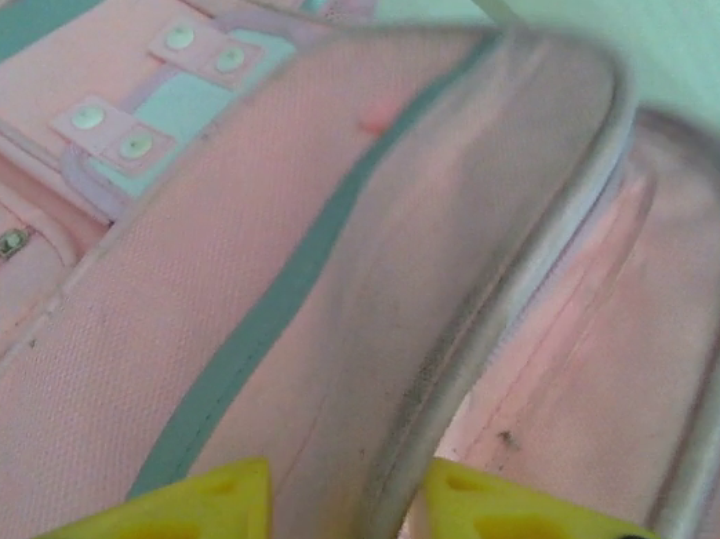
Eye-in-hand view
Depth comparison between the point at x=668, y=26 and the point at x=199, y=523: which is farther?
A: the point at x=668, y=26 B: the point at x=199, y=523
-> A
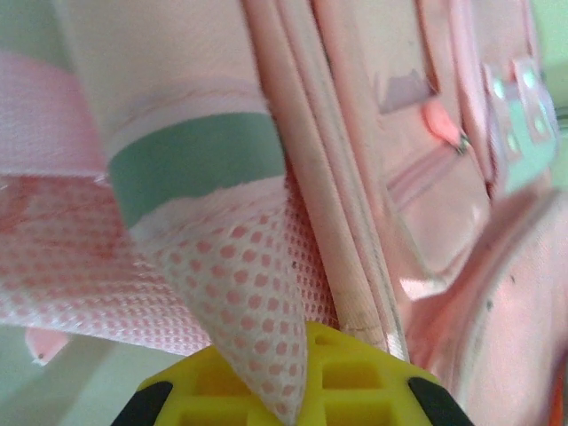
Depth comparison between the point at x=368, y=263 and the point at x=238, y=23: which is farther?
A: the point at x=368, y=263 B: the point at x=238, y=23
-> A
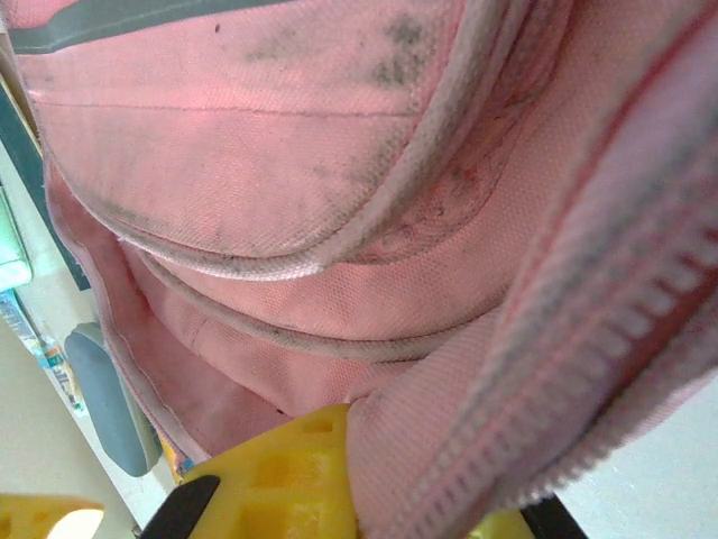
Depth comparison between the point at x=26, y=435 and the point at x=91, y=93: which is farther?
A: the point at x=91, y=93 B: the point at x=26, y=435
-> B
